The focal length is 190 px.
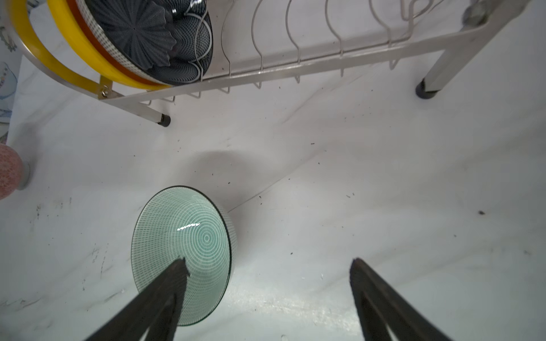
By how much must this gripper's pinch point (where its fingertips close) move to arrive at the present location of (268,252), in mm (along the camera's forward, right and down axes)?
(110, 4, 41)

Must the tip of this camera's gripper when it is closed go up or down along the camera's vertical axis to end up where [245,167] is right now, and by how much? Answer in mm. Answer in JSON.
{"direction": "up", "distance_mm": 44}

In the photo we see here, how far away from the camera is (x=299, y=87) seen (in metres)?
0.213

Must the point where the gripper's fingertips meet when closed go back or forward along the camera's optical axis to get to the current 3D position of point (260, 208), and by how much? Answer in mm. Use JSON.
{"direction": "forward", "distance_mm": 118}

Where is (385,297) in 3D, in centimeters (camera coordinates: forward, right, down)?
(6.8, 4.3, 4.6)

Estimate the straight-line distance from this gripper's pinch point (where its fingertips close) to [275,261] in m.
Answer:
0.117

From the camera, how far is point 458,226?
6.08 inches

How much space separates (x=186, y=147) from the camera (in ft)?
0.845

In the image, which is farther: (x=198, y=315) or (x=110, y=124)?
(x=110, y=124)

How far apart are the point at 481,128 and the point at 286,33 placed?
205 mm

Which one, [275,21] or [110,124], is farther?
[110,124]

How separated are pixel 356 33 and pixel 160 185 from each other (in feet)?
0.967

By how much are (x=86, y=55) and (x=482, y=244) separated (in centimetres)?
33.5

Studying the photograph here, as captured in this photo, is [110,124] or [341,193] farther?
[110,124]

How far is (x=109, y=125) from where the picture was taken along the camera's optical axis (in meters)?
0.318

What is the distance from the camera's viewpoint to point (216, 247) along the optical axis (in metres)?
0.222

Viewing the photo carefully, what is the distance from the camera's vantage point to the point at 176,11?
19.8 cm

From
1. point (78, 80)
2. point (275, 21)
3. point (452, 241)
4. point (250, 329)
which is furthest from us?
point (275, 21)

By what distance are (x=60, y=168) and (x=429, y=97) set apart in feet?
1.832

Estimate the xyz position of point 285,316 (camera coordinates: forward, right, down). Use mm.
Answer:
(191, 20, 146)

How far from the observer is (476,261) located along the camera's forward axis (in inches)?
5.84

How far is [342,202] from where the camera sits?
185mm

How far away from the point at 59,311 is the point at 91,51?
401 mm

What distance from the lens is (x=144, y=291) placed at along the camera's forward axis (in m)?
0.071

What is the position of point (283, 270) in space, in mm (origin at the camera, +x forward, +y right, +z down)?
(196, 19, 105)

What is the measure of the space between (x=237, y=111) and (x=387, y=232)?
0.648ft

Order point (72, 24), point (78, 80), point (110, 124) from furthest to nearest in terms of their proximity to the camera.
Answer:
1. point (110, 124)
2. point (78, 80)
3. point (72, 24)
